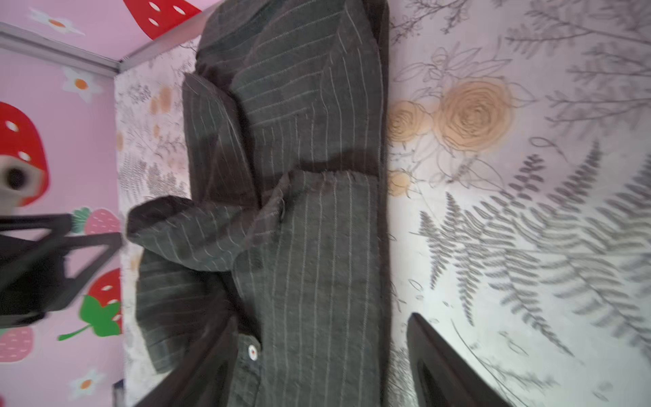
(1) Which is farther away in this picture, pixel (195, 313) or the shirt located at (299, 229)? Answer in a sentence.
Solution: Of pixel (195, 313) and the shirt located at (299, 229), the more distant from the viewpoint is pixel (195, 313).
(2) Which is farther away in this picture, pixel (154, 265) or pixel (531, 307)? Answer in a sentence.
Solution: Of pixel (154, 265) and pixel (531, 307), the more distant from the viewpoint is pixel (154, 265).
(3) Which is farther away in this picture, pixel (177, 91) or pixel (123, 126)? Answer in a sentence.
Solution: Of pixel (177, 91) and pixel (123, 126), the more distant from the viewpoint is pixel (123, 126).
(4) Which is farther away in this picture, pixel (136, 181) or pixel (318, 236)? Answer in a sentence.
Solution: Of pixel (136, 181) and pixel (318, 236), the more distant from the viewpoint is pixel (136, 181).
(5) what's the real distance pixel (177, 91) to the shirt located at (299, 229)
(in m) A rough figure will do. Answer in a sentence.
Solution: Taking depth into account, pixel (177, 91) and the shirt located at (299, 229) are 0.30 m apart.
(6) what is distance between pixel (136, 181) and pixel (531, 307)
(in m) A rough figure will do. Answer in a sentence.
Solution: The actual distance between pixel (136, 181) and pixel (531, 307) is close to 0.57 m.
